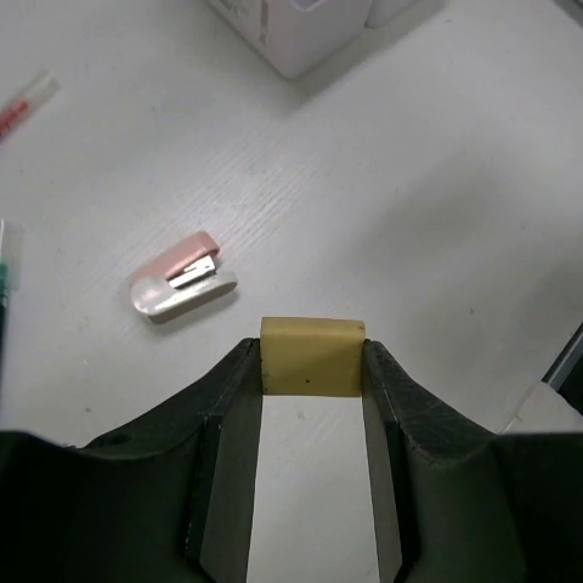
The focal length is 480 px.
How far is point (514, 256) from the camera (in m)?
0.38
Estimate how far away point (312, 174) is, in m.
0.36
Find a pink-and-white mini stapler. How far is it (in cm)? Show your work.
Location: (180, 279)
Endpoints: (134, 304), (214, 261)
Size in the image = √((214 − 134)² + (304 − 261)²) = 91 px
Actual size ≈ 5.6 cm
Depth = focal length × actual size ÷ size in the image = 480 × 5.6 ÷ 91 = 29.5 cm
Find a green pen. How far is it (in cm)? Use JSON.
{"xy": [7, 233], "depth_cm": 30.7}
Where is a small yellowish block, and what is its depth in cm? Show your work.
Location: (310, 355)
Endpoints: (310, 395), (313, 319)
Size in the image = √((313 − 310)² + (395 − 319)²) = 76 px
Actual size ≈ 2.4 cm
Depth = focal length × actual size ÷ size in the image = 480 × 2.4 ÷ 76 = 15.2 cm
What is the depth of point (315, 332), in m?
0.14
